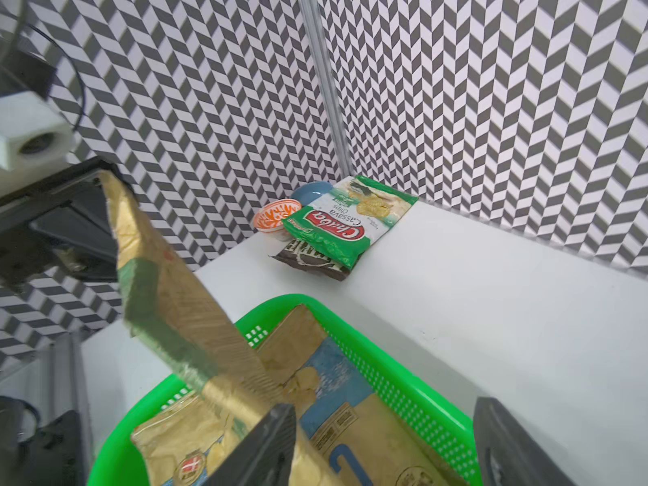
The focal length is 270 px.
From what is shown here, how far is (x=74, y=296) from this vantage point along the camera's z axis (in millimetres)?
603

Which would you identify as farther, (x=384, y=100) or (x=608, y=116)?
(x=384, y=100)

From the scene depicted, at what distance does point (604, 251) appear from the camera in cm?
37.3

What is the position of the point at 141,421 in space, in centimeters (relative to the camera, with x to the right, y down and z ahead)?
(-20.3, 19.1, 33.7)

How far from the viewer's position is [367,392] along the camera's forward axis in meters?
0.28

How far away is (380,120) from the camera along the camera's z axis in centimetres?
65.1

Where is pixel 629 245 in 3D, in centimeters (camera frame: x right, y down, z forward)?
(46.3, 0.2, 34.2)

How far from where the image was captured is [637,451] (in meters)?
0.22

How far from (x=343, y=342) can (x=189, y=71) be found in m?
0.57

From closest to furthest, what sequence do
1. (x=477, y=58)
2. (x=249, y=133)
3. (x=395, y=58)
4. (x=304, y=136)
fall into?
(x=477, y=58), (x=395, y=58), (x=249, y=133), (x=304, y=136)

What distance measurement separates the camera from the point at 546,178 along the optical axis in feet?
1.32

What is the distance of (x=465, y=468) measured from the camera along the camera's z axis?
0.707 feet

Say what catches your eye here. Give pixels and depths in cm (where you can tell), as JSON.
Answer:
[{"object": "dark brown bag", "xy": [309, 260], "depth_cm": 54.9}, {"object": "orange-patterned bowl", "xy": [275, 212]}]

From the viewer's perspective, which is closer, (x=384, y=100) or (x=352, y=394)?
(x=352, y=394)

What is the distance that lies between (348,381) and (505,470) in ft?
0.84

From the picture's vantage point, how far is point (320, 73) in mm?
732

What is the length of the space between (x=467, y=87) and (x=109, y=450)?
66.7cm

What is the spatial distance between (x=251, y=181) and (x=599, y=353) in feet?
2.45
